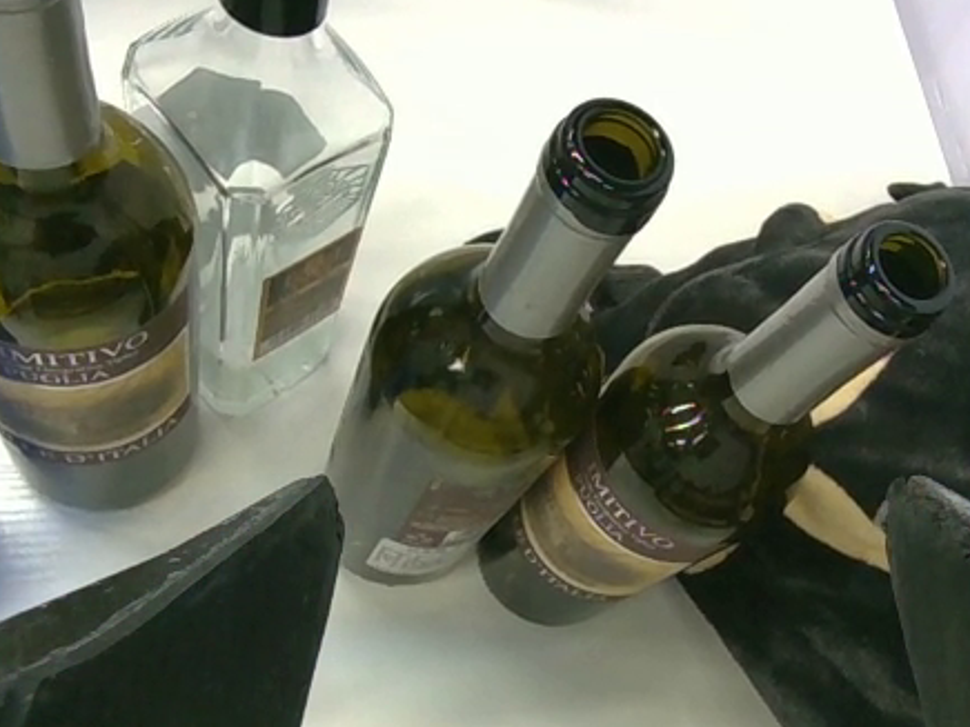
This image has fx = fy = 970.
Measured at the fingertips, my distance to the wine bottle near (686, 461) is 6.1 inches.
